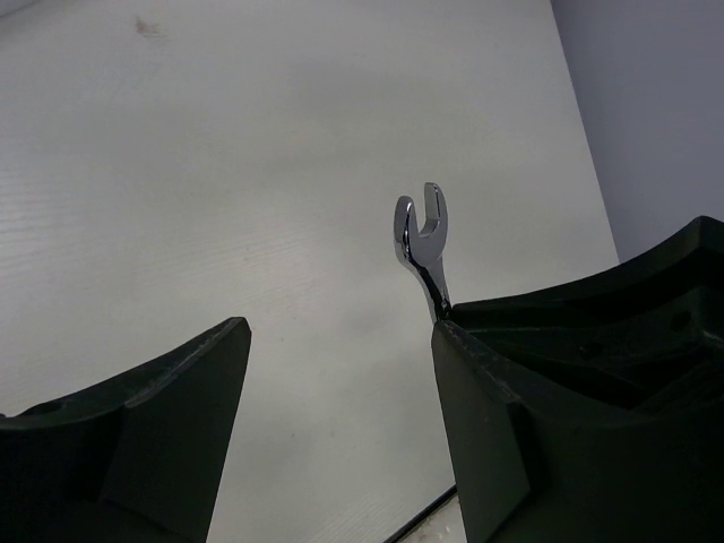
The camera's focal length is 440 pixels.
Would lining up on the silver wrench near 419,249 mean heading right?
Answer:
Yes
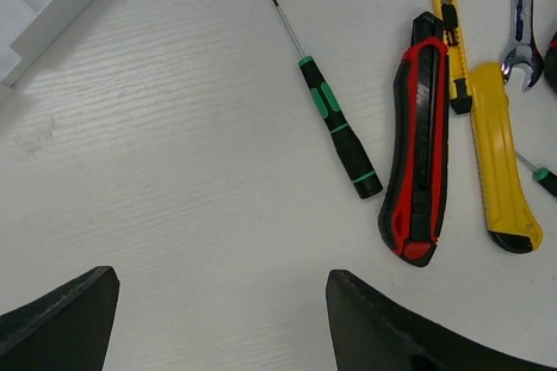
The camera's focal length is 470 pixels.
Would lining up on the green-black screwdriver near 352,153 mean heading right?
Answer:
Yes
